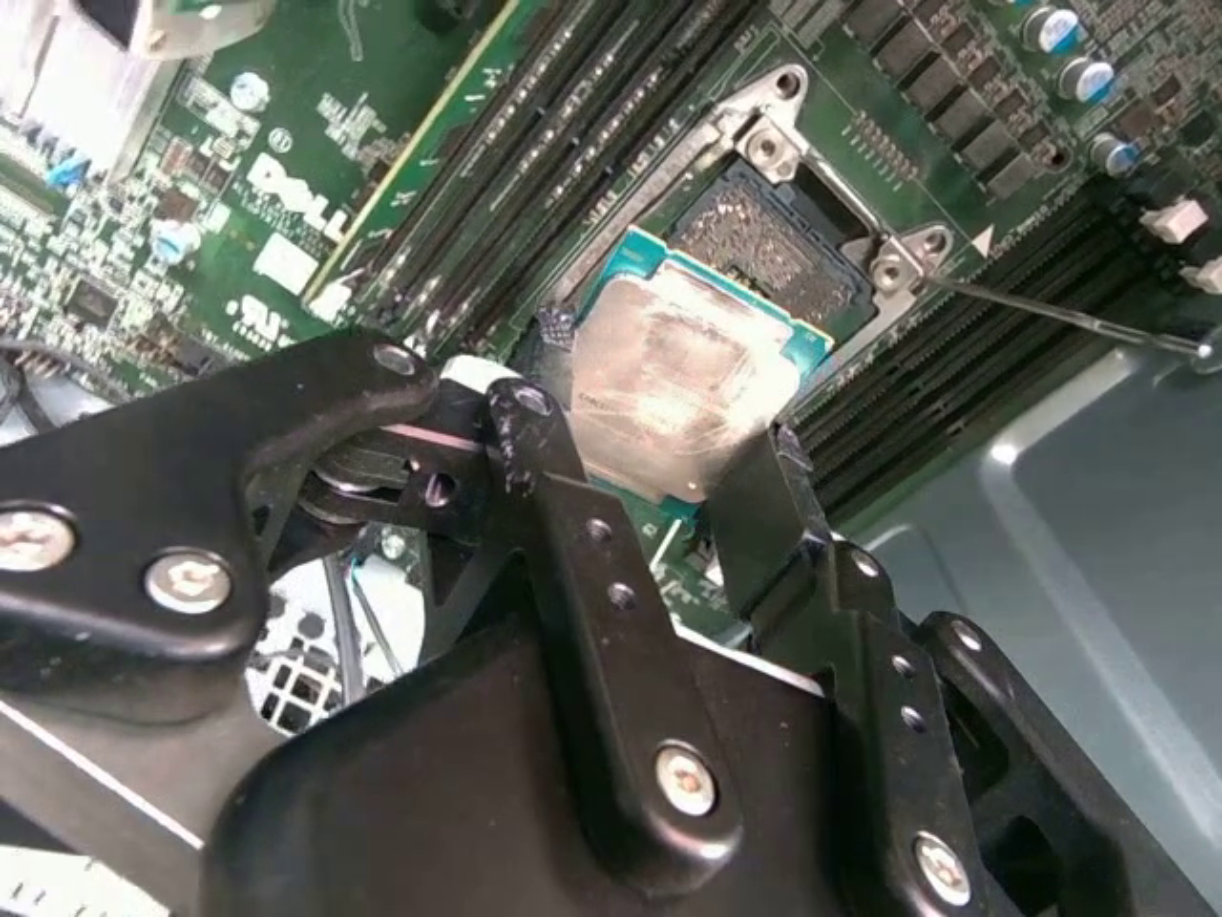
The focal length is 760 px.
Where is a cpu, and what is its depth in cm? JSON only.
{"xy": [673, 371], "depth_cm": 14.6}
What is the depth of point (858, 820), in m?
0.072
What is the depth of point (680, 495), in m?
0.159
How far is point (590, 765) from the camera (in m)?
0.063
